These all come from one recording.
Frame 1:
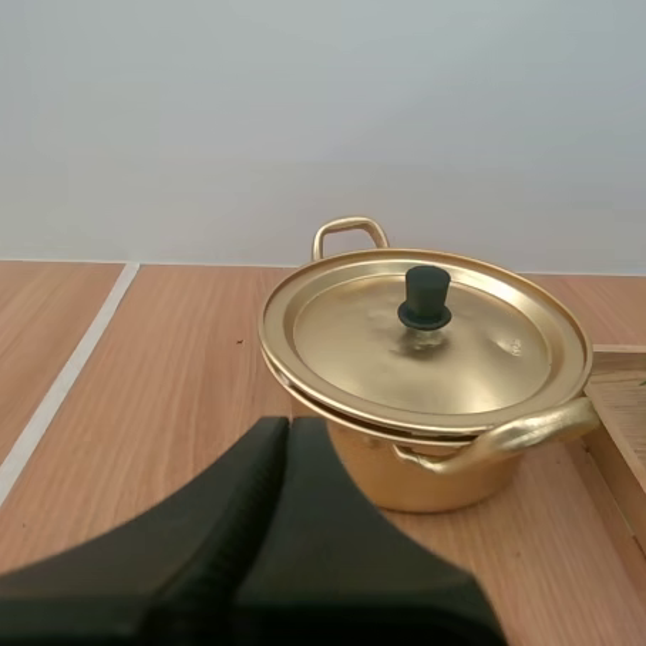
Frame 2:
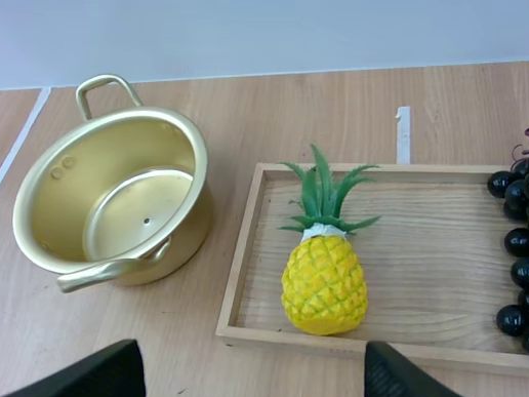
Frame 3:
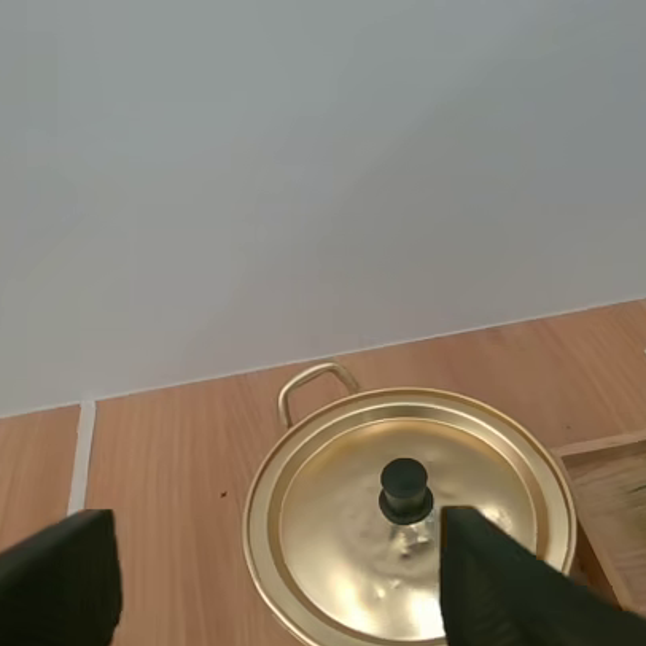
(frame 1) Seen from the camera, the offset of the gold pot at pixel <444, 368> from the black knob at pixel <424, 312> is 0.6cm to the right, 2.5cm down and 2.1cm back.
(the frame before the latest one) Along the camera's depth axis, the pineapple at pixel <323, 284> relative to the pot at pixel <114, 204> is closer.
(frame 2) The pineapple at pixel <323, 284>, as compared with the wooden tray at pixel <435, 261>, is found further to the left in the image.
